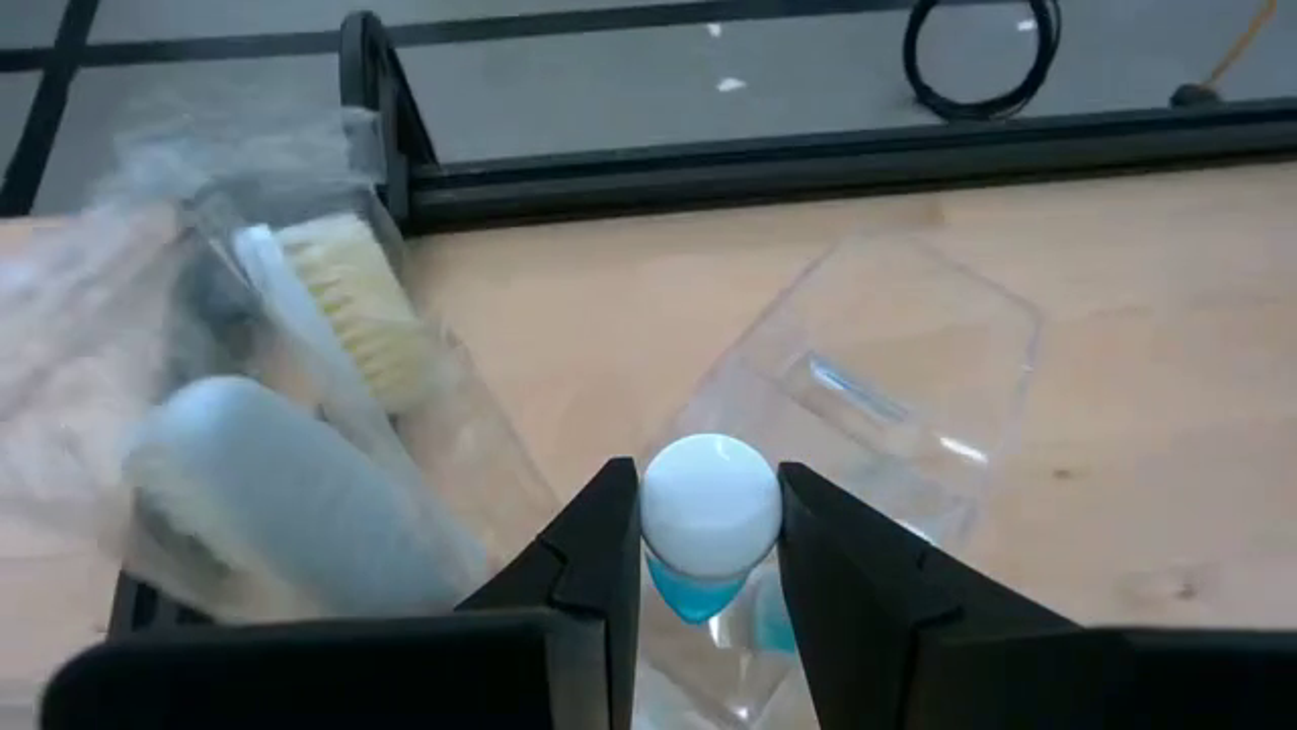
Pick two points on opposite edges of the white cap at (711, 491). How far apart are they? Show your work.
True span ~ 2.1 cm
Edge pixels: (711, 434), (711, 576)
Apparent span = 576 - 434 = 142 px
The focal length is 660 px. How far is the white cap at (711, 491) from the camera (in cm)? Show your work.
Depth = focal length * true span / apparent span = 660 * 2.1 / 142 = 9.8 cm
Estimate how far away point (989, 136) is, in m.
0.273
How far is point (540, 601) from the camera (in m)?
0.063
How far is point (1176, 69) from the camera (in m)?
1.426
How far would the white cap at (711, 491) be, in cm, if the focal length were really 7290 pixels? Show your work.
Depth = focal length * true span / apparent span = 7290 * 2.1 / 142 = 107.8 cm
